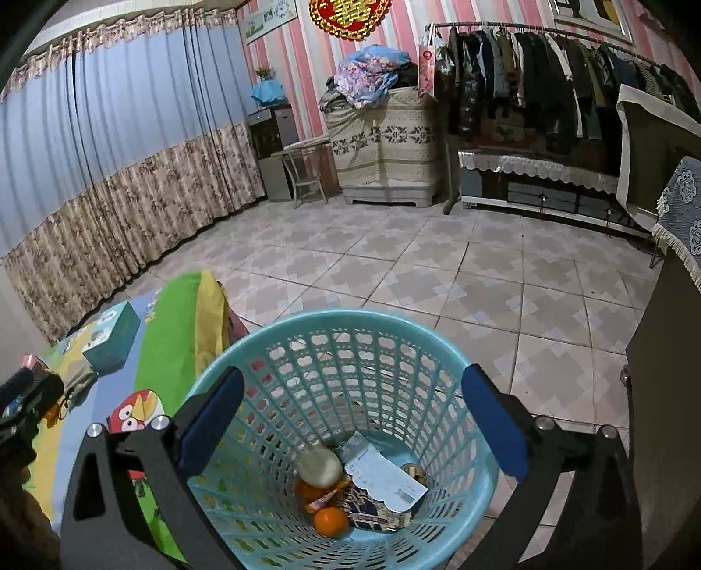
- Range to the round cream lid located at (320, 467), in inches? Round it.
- Looks like 12 in.
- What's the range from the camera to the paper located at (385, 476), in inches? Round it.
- The camera is 11 in from the paper located at (385, 476).
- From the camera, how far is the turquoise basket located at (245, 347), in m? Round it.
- Depth: 0.24 m.
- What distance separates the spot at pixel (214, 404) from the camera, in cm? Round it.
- The depth is 8 cm.
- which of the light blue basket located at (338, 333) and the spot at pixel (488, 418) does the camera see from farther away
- The light blue basket located at (338, 333).
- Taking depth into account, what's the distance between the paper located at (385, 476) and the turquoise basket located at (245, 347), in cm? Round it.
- That's roughly 23 cm.
